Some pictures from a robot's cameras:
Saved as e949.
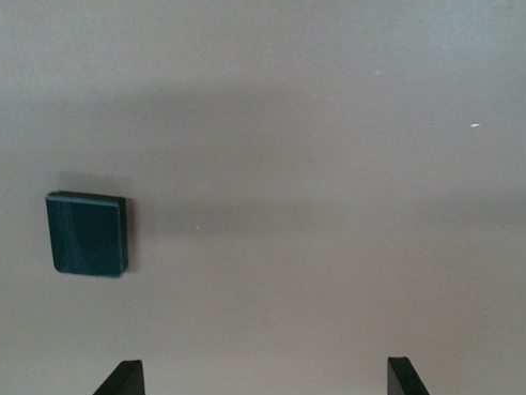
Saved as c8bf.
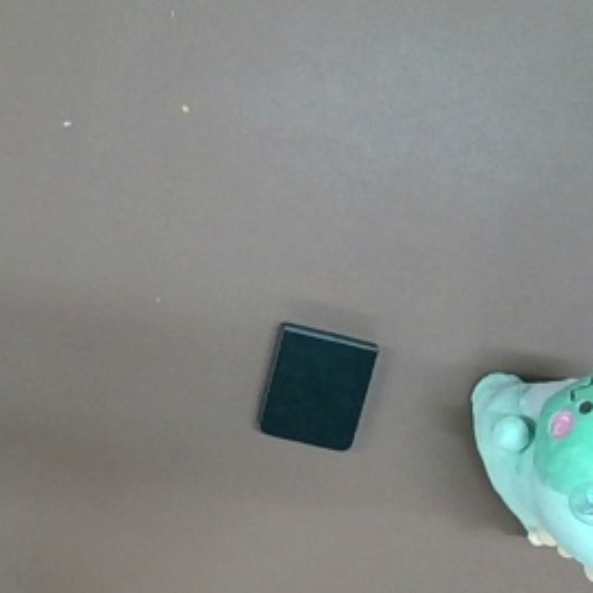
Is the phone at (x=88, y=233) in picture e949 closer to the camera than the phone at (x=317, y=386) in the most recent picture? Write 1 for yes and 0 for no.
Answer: 1
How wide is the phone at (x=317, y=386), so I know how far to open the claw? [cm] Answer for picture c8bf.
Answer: 7.2 cm
